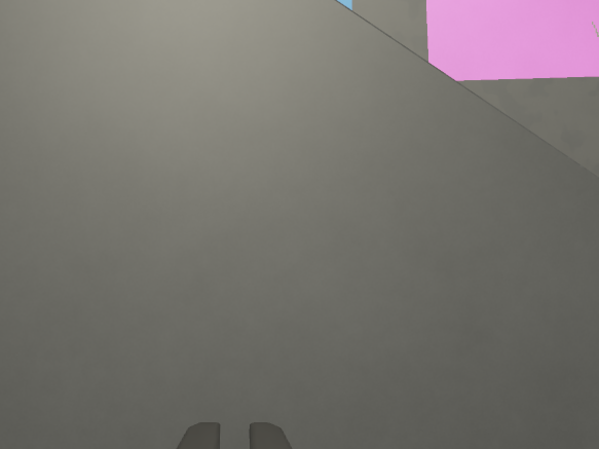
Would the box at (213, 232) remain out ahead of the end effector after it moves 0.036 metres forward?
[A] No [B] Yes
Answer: [B] Yes
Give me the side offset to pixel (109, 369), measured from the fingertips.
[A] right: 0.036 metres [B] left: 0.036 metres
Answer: [B] left: 0.036 metres
